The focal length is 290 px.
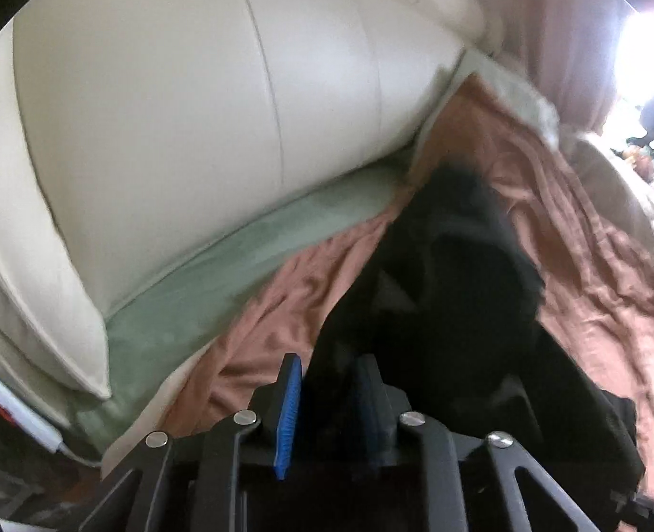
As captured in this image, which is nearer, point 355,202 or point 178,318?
point 178,318

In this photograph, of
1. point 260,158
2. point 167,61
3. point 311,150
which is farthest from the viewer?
point 311,150

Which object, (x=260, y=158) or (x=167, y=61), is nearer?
(x=167, y=61)

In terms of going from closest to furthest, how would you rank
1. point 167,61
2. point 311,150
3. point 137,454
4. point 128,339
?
point 137,454 → point 167,61 → point 128,339 → point 311,150

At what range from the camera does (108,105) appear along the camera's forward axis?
155 mm

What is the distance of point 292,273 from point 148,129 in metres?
0.222

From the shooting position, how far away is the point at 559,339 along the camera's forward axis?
32.0 cm

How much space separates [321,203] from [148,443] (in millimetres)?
425

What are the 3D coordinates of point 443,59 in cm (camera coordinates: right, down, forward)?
(29.2, -52.9, 56.6)

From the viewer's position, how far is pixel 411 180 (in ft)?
1.767

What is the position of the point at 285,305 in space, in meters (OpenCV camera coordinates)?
(-0.044, 0.042, 0.307)

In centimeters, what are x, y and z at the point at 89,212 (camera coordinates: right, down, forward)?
(-19.4, -4.8, 17.9)

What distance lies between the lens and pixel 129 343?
0.813 ft

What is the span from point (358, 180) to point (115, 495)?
0.542 meters

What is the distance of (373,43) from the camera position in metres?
0.361

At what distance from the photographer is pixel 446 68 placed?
59.0 cm

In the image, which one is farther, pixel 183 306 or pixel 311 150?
pixel 311 150

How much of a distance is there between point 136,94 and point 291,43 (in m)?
0.181

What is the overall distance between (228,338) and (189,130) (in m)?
0.194

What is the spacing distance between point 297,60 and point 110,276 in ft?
0.990

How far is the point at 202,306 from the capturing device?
297 millimetres

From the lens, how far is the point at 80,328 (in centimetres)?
18.4

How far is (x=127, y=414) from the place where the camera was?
19.8 cm
